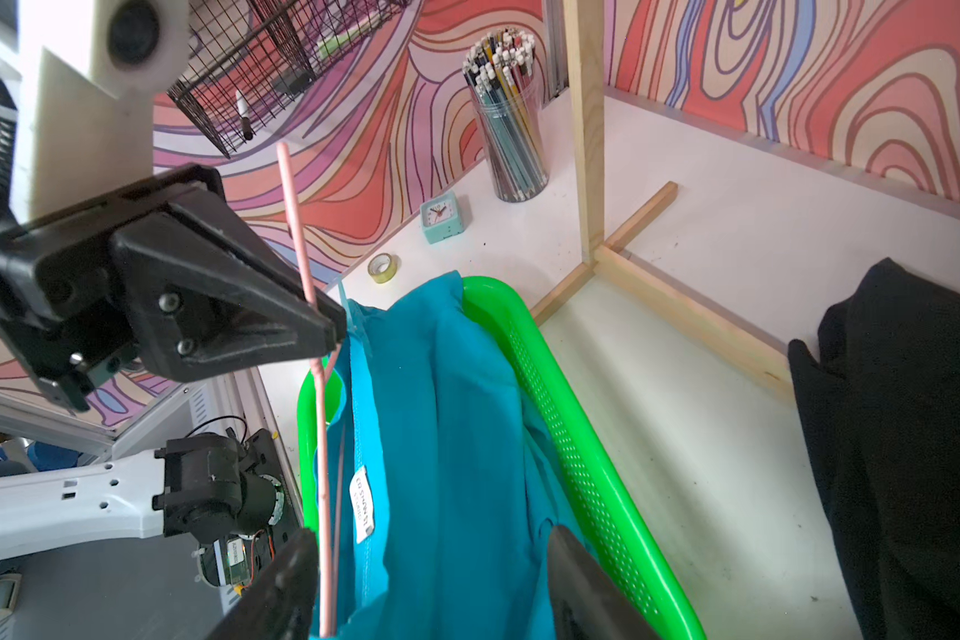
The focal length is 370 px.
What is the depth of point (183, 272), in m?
0.133
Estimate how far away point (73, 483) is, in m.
0.327
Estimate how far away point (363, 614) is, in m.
0.162
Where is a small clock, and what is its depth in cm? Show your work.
Location: (439, 214)
Edge pixels: (421, 225), (459, 210)
Size in the image = √((459 - 421)² + (225 - 210)²) = 41 px
True size ≈ 6.1 cm
Distance = focal length · true size / size in the image = 370 · 6.1 / 41 = 55.0 cm
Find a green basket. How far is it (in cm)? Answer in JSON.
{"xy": [613, 525], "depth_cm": 27.7}
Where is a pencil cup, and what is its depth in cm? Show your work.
Location: (517, 168)
Edge pixels: (506, 82), (514, 202)
Size in the image = √((514 - 506)² + (202 - 82)²) = 120 px
True size ≈ 15.7 cm
Distance = focal length · true size / size in the image = 370 · 15.7 / 120 = 48.4 cm
